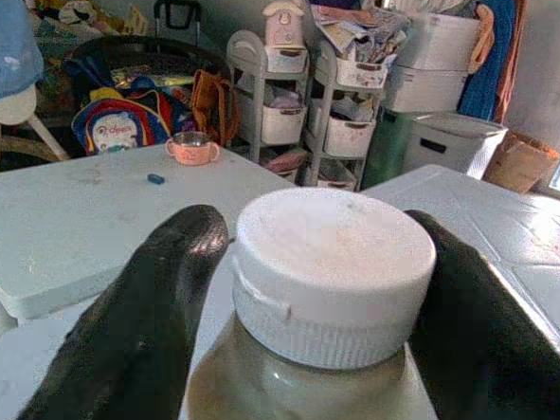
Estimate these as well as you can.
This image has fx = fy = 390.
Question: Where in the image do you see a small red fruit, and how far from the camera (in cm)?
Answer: Not in the image

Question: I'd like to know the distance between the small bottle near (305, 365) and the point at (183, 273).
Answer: 2.7 centimetres

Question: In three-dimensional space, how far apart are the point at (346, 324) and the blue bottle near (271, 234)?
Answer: Not visible

